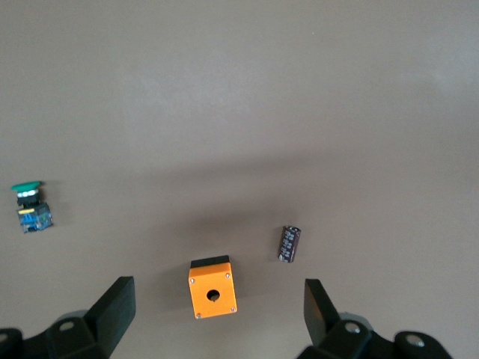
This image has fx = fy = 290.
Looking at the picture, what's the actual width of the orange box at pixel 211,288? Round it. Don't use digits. seven centimetres
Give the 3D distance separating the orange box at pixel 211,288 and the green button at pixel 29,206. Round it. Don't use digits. thirty-two centimetres
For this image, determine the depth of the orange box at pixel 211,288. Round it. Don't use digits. forty-eight centimetres
